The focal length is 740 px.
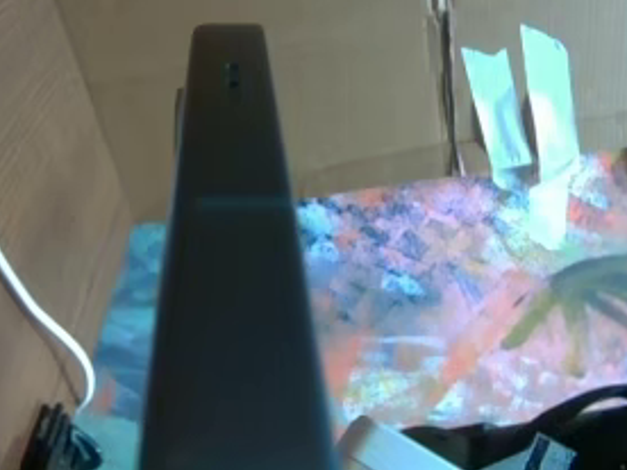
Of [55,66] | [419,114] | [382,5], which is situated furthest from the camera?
[419,114]

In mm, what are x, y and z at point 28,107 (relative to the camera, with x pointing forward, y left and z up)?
(743, 296, 132)

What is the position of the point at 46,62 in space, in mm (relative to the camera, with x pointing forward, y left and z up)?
(805, 299, 193)

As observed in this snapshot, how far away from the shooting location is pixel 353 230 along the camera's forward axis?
1070mm

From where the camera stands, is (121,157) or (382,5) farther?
(121,157)

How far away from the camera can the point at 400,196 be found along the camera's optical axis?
3.417 ft

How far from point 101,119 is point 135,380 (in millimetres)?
472

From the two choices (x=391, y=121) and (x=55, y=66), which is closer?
(x=55, y=66)

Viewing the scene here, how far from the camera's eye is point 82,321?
0.791 m

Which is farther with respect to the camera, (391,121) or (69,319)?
(391,121)

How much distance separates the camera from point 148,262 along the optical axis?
1.086 m

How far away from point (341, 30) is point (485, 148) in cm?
25.3

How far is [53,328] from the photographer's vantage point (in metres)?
0.677

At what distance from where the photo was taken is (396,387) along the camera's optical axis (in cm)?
124.1

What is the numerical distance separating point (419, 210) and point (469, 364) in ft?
1.016

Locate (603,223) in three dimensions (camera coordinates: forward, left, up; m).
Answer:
(1.082, -0.404, 0.015)

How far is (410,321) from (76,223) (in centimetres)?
56.2

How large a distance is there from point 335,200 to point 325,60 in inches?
8.09

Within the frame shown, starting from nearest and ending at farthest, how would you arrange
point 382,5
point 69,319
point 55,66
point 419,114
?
point 69,319 < point 55,66 < point 382,5 < point 419,114

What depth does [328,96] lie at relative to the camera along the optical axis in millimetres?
950

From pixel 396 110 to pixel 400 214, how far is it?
0.161 metres

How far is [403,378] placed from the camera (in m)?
1.228

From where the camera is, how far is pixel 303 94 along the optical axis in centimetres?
94.8
